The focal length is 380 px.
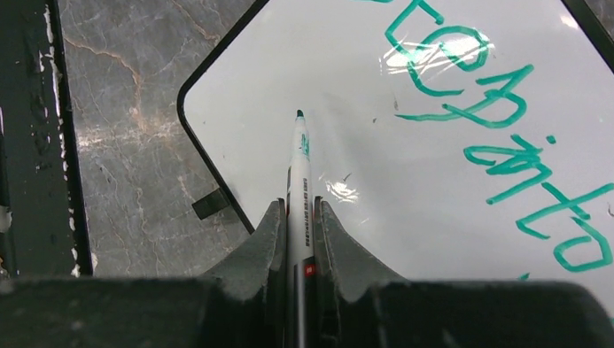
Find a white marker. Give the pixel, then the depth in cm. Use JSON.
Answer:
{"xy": [299, 174], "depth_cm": 15.1}

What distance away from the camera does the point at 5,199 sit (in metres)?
0.26

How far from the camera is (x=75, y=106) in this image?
0.905 feet

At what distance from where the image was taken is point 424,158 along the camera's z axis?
0.616 feet

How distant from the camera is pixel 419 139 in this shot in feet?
0.61

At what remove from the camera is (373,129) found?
196 mm

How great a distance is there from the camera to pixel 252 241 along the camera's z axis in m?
0.10

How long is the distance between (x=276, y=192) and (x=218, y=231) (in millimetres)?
69

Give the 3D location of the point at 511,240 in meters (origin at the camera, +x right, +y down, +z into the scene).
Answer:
(0.096, 0.031, 0.179)

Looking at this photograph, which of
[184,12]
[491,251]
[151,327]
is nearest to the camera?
[151,327]

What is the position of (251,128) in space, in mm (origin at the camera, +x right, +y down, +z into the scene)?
(-34, -28, 232)

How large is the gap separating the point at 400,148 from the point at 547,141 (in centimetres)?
6.3

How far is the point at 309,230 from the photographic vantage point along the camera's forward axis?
5.04 inches

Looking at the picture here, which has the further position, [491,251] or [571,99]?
[491,251]

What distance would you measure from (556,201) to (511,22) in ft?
0.26

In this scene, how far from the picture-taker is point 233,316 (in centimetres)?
4.7

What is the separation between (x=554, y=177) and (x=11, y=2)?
367mm

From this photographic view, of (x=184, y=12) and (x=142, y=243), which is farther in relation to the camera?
(x=184, y=12)
